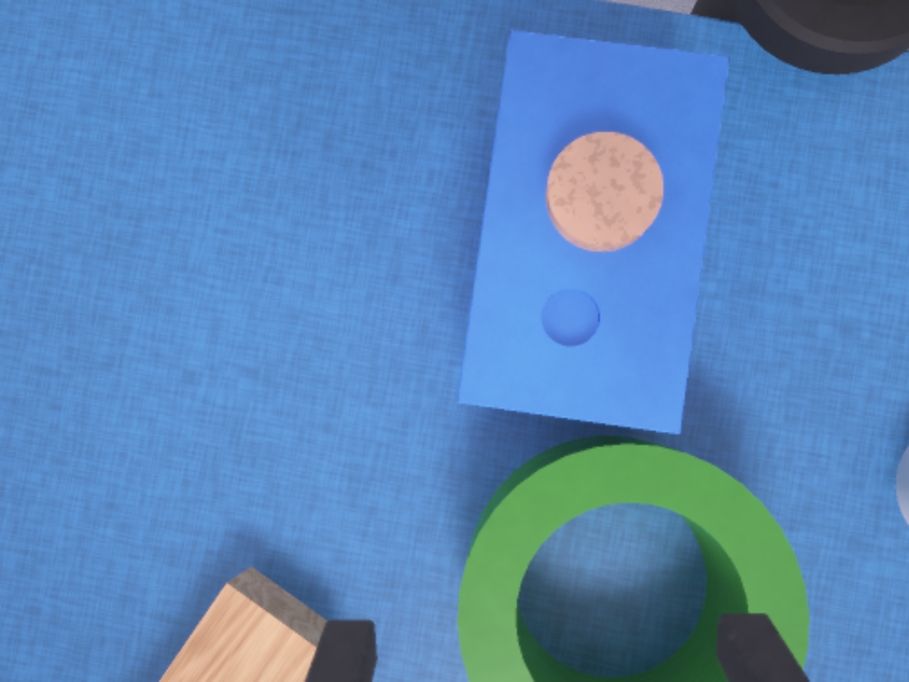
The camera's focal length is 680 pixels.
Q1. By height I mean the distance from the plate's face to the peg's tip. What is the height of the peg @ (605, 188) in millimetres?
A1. 9

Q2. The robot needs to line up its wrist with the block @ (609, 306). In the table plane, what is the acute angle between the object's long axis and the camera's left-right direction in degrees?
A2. 82

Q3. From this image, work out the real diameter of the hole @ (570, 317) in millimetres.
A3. 18

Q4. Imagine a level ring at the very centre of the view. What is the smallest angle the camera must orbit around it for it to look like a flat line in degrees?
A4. 84

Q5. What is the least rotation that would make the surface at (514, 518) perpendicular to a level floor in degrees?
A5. 90

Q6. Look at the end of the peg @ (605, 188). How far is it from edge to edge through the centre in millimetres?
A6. 35

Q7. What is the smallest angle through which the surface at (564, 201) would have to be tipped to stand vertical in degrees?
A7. 90

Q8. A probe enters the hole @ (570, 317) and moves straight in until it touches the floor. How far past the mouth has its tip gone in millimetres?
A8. 3

